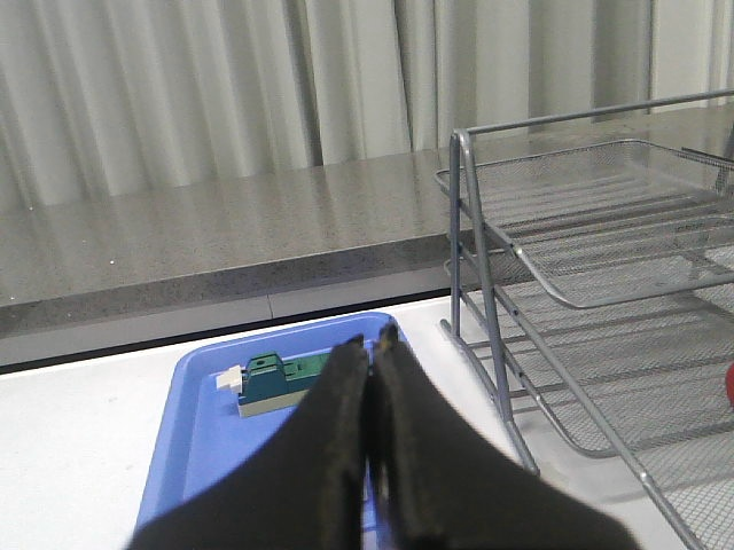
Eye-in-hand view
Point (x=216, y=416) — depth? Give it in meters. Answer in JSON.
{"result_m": 0.6}
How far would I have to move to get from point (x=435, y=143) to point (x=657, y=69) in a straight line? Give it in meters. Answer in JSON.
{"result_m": 0.6}
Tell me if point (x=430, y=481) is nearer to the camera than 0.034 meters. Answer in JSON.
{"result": false}
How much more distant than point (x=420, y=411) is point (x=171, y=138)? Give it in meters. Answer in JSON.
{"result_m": 1.2}
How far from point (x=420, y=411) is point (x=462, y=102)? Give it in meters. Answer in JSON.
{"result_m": 1.3}
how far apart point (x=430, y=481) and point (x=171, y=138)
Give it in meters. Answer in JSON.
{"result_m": 1.3}
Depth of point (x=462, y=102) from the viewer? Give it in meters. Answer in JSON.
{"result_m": 1.3}
